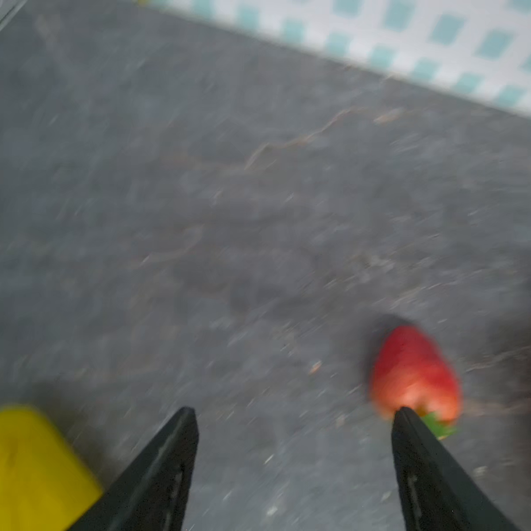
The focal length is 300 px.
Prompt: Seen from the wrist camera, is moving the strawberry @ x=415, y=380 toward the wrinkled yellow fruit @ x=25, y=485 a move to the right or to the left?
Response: left

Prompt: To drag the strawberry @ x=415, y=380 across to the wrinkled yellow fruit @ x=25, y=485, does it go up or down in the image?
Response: down

